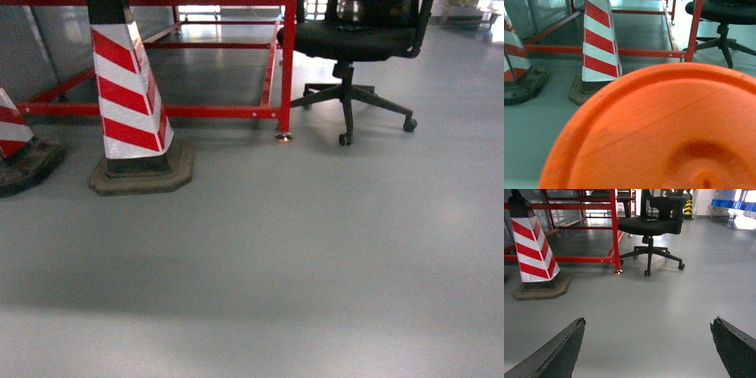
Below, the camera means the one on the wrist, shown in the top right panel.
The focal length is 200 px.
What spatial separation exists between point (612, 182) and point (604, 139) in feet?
0.060

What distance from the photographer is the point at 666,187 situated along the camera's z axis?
8.0 cm

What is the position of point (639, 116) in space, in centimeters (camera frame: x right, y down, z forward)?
(0.5, 1.0, 9.5)

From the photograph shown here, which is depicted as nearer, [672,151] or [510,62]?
[672,151]

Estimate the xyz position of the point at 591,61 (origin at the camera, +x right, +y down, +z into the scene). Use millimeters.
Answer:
(-201, -170, 1055)

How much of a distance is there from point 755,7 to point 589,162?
1.492m

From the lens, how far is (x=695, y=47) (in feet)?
5.024

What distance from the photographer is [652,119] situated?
93mm

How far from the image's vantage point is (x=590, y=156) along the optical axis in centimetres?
9.1

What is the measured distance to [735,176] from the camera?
0.261ft

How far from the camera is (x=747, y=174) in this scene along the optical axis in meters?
0.079

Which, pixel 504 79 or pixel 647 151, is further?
pixel 504 79

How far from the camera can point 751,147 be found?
0.083 meters

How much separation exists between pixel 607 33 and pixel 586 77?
25.9 centimetres

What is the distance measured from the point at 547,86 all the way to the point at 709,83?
127.6cm

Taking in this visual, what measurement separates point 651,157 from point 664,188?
13mm

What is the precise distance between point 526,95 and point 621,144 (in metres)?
1.146

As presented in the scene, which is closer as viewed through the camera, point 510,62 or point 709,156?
point 709,156

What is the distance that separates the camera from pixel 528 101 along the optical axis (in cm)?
112.0

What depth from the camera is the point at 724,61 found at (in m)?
1.567

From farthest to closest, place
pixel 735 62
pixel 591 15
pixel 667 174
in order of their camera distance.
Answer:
1. pixel 735 62
2. pixel 591 15
3. pixel 667 174

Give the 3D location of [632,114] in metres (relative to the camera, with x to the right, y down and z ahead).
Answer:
(0.001, 0.009, 0.097)

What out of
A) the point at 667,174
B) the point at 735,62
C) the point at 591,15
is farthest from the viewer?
the point at 735,62
